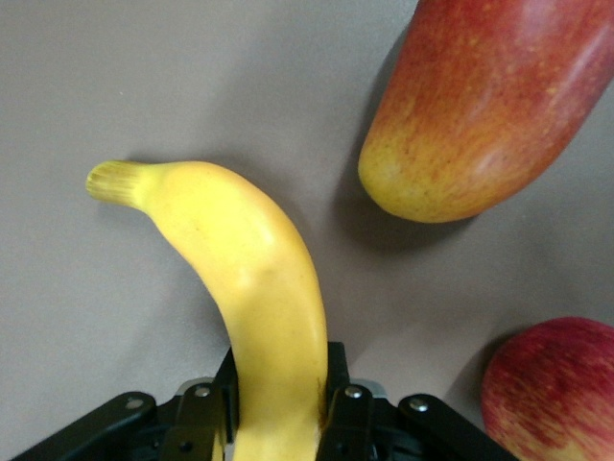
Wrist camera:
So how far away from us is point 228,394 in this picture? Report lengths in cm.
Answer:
12.4cm or so.
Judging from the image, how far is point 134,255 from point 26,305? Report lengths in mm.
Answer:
They're about 58mm apart.
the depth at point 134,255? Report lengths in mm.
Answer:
Around 167mm.
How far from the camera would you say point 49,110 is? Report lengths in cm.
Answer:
It's roughly 16.2cm from the lens.
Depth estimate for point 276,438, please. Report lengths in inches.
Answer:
Maybe 5.1in.
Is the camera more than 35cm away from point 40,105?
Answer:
No.
